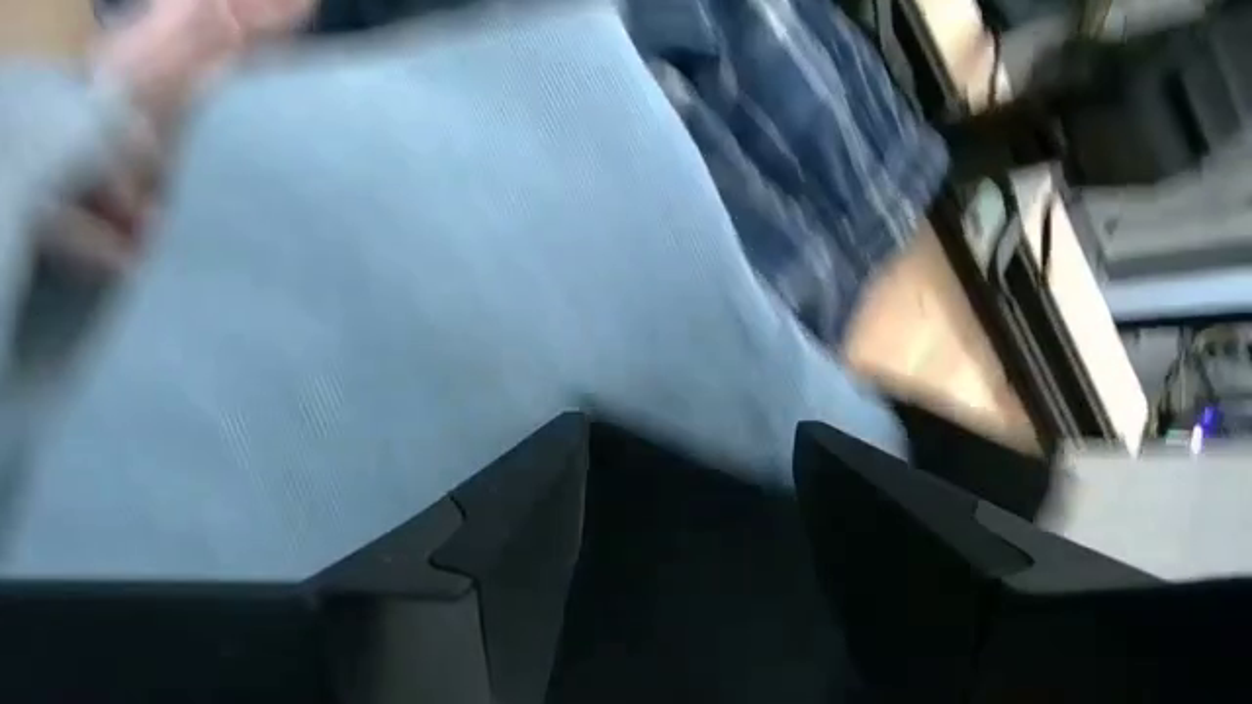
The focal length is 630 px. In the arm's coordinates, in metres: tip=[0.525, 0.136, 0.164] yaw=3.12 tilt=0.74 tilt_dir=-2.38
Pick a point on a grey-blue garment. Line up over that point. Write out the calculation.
Grey-blue garment: pixel (445, 266)
Going straight down, the gripper lands at: (634, 458)
Offset right in the image ~ -0.034 m
Offset up in the image ~ 0.035 m
Image right, in the arm's axes = (cos(yaw), sin(yaw)) = (cos(3.12), sin(3.12)) = (-1.000, 0.022)
Image up, in the arm's axes = (-sin(yaw), cos(yaw)) = (-0.022, -1.000)
Move = offset right * image right + offset up * image up = -0.034 * (-1.000, 0.022) + 0.035 * (-0.022, -1.000) = (0.033, -0.036) m
Goal = tip + move = (0.525, 0.136) + (0.033, -0.036) = (0.558, 0.100) m
Length of the move = sqrt(0.033**2 + (-0.036)**2) = 0.049 m
Lined up already (within 0.02 m)? 0.049 >= 0.02, so no
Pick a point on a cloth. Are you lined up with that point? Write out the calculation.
Cloth: pixel (824, 155)
Going straight down, the gripper lands at: (634, 458)
Offset right in the image ~ 0.131 m
Offset up in the image ~ 0.118 m
Image right, in the arm's axes = (cos(yaw), sin(yaw)) = (cos(3.12), sin(3.12)) = (-1.000, 0.022)
Image up, in the arm's axes = (-sin(yaw), cos(yaw)) = (-0.022, -1.000)
Move = offset right * image right + offset up * image up = 0.131 * (-1.000, 0.022) + 0.118 * (-0.022, -1.000) = (-0.134, -0.115) m
Goal = tip + move = (0.525, 0.136) + (-0.134, -0.115) = (0.391, 0.021) m
Length of the move = sqrt((-0.134)**2 + (-0.115)**2) = 0.177 m
Lined up (within 0.02 m)? 0.177 >= 0.02, so no
